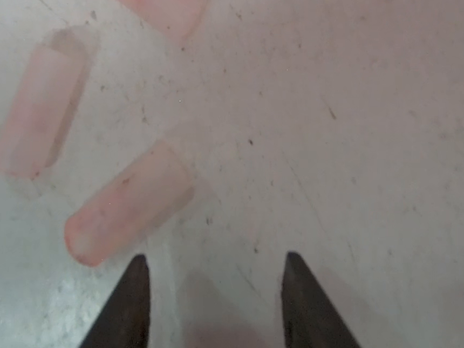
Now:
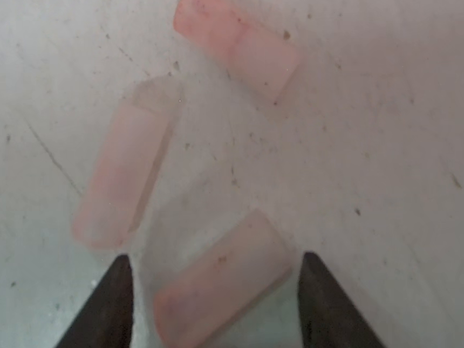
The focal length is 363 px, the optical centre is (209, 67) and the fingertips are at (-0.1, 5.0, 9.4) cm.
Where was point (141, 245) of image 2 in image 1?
[58, 177]
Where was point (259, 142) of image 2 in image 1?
[167, 83]
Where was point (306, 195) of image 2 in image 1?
[207, 128]
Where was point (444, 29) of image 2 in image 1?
out of view
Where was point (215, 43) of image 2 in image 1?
out of view
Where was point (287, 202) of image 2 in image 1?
[191, 135]
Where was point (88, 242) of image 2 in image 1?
[8, 176]
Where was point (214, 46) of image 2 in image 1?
out of view
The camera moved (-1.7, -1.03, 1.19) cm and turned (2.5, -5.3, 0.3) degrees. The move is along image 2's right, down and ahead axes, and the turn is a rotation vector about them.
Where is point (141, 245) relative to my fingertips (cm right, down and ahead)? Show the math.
Same point in image 1: (58, 177)
Lens distortion: small
Without the rotation = (58, 177) rotated by (-2.5, 5.3, -0.3) degrees = (95, 191)
Disparity in y = 191 − 245 = -54 px
Pixels from centre = 191 − 67 = 124 px
Depth = (focal length × move down − pixels from centre × move ahead) ÷ disparity = (363 × (-1.03) − 124 × 1.19) ÷ (-54) = (-373.89 − 147.56) ÷ (-54) = -521.45 ÷ (-54) = 9.7 cm
Right of the camera ≈ -1.8 cm
Down from the camera ≈ 4.4 cm
From the fingertips = (right, down, depth) − fingertips = (-1.8, 4.4, 9.7) − (-0.1, 5.0, 9.4) = (-1.7, -0.6, 0.3) cm
Between the fingers? maybe
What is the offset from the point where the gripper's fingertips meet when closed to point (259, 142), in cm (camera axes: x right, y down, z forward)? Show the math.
Same point in image 1: (167, 83)
Lens distortion: small
Without the rotation = (167, 83) rotated by (-2.5, 5.3, -0.3) degrees = (201, 99)
Disparity in x = 201 − 259 = -58 px
Pixels from centre = 201 − 209 = -8 px
Depth = (focal length × move right − pixels from centre × move ahead) ÷ disparity = (363 × (-1.7) − (-8) × 1.19) ÷ (-58) = (-617.1 − (-9.52)) ÷ (-58) = -607.58 ÷ (-58) = 10.5 cm
Right of the camera ≈ 1.4 cm
Down from the camera ≈ 2.0 cm
From the fingertips = (right, down, depth) − fingertips = (1.4, 2.0, 10.5) − (-0.1, 5.0, 9.4) = (1.5, -3.0, 1.1) cm
Between the fingers? no
